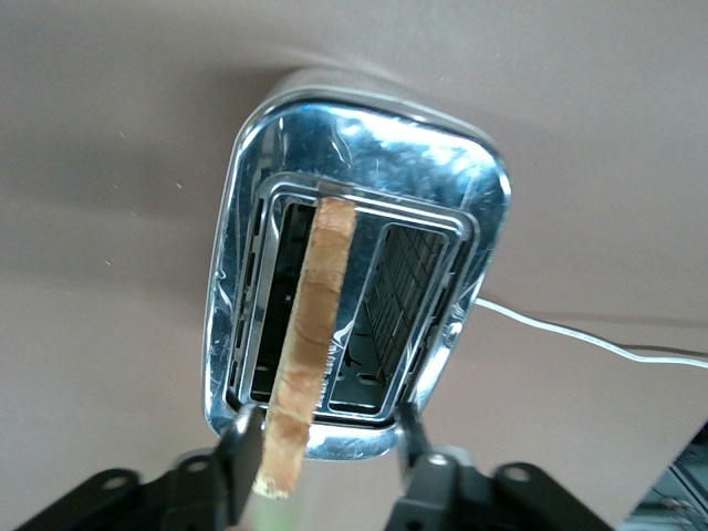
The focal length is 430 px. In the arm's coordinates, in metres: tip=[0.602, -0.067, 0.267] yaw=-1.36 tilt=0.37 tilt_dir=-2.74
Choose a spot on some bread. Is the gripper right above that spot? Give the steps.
Bread: at (311, 325)
Going straight down, the gripper lands at: (326, 380)
Error right in the picture ≈ -0.005 m
Error up in the picture ≈ 0.019 m
Picture right, in the arm's axes = (cos(yaw), sin(yaw)) = (cos(-1.36), sin(-1.36)) = (0.209, -0.978)
Picture up, in the arm's axes = (-sin(yaw), cos(yaw)) = (0.978, 0.209)
Move = error right × picture right + error up × picture up = -0.005 × (0.209, -0.978) + 0.019 × (0.978, 0.209) = (0.018, 0.009) m
New position = tip + move = (0.602, -0.067) + (0.018, 0.009) = (0.620, -0.058) m
Length of the move = √(0.018² + 0.009²) = 0.02012 m
Lined up (within 0.02 m)? 0.02012 ≥ 0.02, so no
